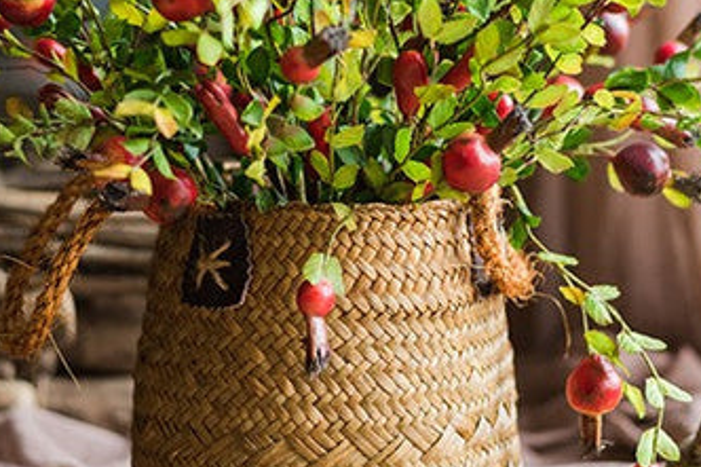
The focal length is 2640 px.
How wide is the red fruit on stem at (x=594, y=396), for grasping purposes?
24 millimeters.
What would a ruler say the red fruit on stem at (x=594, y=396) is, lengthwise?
42 millimeters.
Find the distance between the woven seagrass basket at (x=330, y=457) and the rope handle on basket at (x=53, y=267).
148 millimeters.
